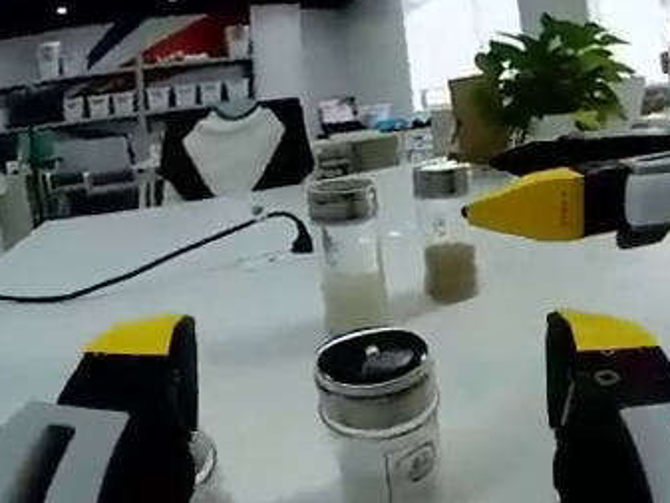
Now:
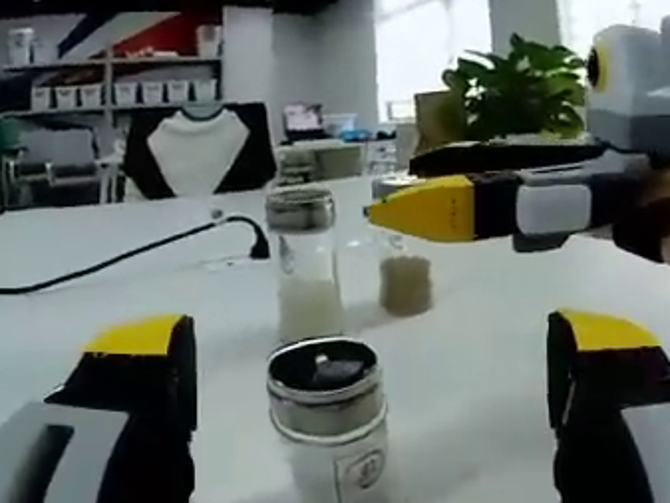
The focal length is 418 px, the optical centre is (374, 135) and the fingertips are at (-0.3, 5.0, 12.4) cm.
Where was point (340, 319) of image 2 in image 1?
[386, 309]
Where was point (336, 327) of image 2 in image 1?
[382, 317]
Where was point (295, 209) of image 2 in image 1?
[336, 200]
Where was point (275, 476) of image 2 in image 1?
[321, 472]
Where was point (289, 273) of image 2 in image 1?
[332, 265]
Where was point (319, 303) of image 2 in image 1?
[363, 294]
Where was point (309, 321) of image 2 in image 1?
[354, 312]
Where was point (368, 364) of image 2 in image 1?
[419, 354]
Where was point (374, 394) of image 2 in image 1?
[425, 385]
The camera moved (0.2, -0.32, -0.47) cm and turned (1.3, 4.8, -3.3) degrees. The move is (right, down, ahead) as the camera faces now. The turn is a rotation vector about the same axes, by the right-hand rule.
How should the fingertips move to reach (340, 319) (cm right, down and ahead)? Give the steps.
Same point in image 1: (386, 309)
Lens distortion: too large to triangulate
Estimated depth ≈ 32.3 cm
Right of the camera ≈ -2.8 cm
Down from the camera ≈ 15.3 cm
From the fingertips = (right, down, depth) - fingertips = (-2.8, 15.3, 32.3) - (-0.3, 5.0, 12.4) = (-2.5, 10.3, 19.9) cm
Is that point where the fingertips would close? no
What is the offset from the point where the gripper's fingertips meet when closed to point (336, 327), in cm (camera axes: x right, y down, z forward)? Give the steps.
Same point in image 1: (382, 317)
Lens distortion: too large to triangulate
Estimated depth ≈ 31.5 cm
Right of the camera ≈ -3.1 cm
Down from the camera ≈ 15.7 cm
From the fingertips = (right, down, depth) - fingertips = (-3.1, 15.7, 31.5) - (-0.3, 5.0, 12.4) = (-2.8, 10.7, 19.1) cm
Is that point where the fingertips would close? no
